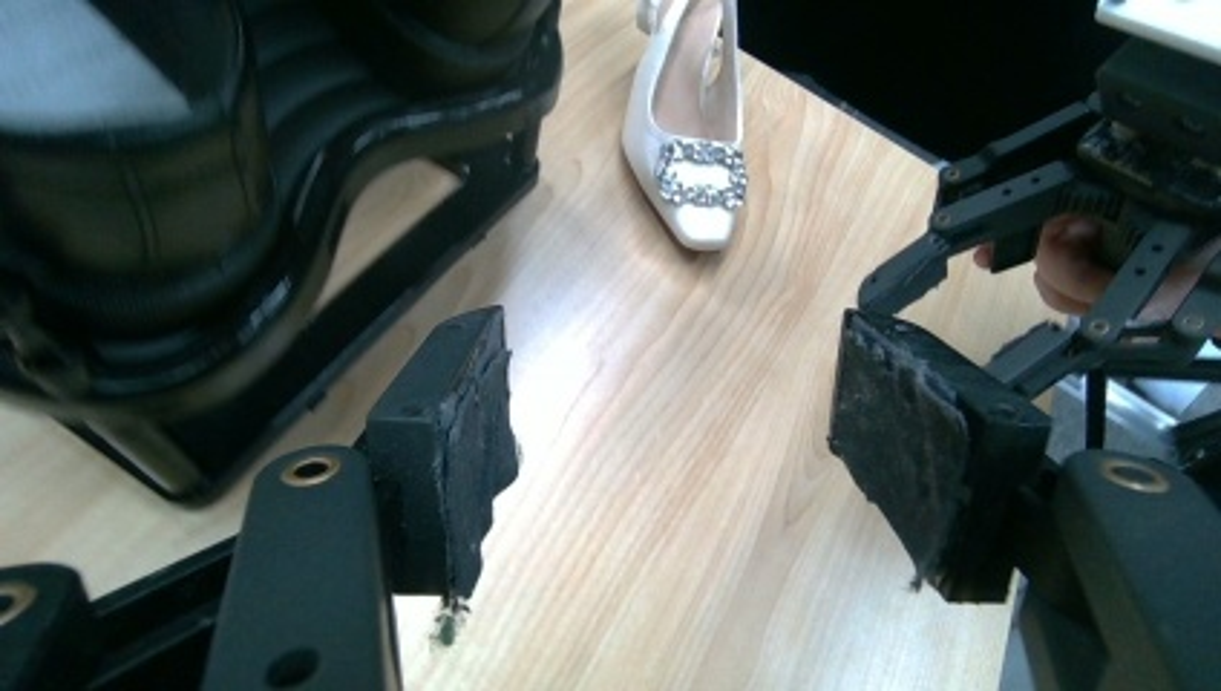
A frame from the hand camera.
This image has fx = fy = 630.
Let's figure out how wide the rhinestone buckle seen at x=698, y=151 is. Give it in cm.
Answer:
5.6 centimeters
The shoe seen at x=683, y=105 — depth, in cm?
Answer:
43.6 centimeters
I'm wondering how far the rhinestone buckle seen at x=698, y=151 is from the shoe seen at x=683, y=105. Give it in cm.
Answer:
7.0 centimeters
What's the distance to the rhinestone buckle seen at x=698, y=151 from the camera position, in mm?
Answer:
385 millimeters
